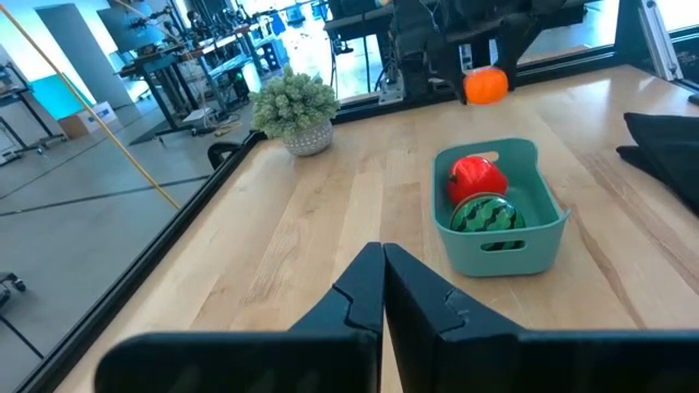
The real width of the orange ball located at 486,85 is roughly 4.8 centimeters.
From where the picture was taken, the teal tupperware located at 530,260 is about 28.7 centimeters away.
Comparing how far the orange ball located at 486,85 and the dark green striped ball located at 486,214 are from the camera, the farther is the orange ball.
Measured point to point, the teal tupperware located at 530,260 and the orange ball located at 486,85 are 21.6 centimeters apart.
